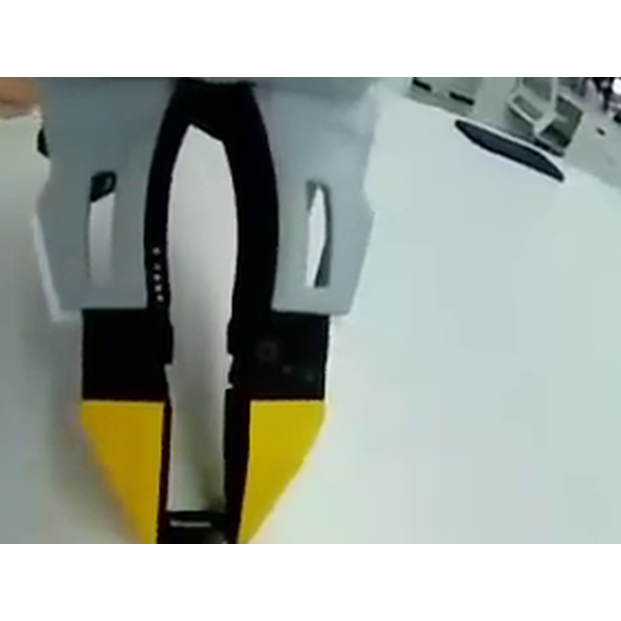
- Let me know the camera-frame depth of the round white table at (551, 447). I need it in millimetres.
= 195
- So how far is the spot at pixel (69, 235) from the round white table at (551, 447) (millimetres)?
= 210
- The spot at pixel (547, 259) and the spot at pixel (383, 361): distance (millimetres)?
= 219
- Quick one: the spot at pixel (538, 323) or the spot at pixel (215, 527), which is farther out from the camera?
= spot at pixel (538, 323)
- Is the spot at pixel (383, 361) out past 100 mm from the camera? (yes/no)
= Yes.
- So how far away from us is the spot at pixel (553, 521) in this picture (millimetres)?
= 166
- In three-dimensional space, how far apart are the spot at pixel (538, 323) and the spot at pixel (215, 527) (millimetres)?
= 225
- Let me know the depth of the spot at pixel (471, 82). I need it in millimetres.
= 3703
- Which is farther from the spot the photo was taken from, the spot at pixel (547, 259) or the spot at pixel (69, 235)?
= spot at pixel (547, 259)
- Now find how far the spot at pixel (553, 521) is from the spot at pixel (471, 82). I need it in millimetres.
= 4385
